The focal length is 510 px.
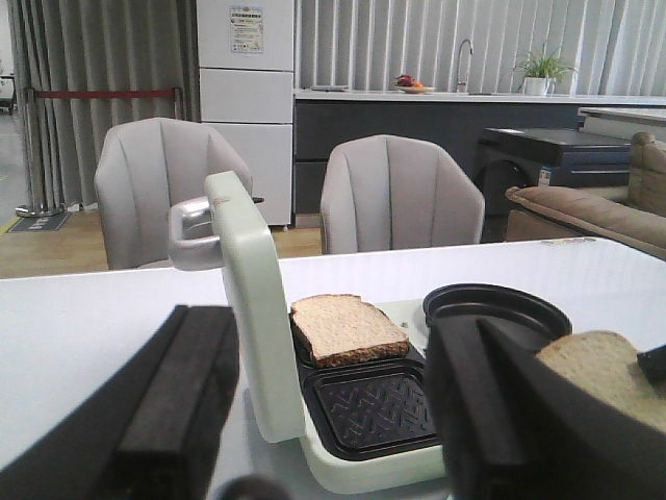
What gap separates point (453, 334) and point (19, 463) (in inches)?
2.99

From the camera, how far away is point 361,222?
4.787 ft

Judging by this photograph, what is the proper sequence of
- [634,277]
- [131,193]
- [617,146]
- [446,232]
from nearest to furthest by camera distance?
[634,277], [446,232], [131,193], [617,146]

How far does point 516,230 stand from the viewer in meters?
1.936

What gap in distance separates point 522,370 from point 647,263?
3.540 ft

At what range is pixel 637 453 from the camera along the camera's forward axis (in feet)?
0.217

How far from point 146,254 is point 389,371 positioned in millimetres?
1330

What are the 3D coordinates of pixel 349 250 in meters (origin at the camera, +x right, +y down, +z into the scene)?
(0.042, 0.065, 1.411)

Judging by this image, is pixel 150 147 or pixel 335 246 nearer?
pixel 335 246

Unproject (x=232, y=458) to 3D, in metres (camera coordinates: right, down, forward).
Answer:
(-0.092, 0.210, 0.465)

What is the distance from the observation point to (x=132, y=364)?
0.274ft

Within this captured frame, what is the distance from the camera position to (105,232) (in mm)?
1532

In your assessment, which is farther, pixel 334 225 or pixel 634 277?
pixel 334 225

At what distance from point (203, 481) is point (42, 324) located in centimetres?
72.1

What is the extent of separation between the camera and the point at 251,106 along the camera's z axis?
10.470ft

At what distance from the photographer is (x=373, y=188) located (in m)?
1.472

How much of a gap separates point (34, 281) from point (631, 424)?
0.912 metres

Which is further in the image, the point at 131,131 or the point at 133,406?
the point at 131,131

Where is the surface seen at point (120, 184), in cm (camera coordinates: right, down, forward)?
(-64.5, -12.7, 154.9)

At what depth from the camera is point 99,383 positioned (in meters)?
0.573

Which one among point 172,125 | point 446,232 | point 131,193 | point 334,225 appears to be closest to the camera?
point 334,225

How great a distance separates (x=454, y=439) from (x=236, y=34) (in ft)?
10.634

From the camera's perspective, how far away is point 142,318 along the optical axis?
718 millimetres
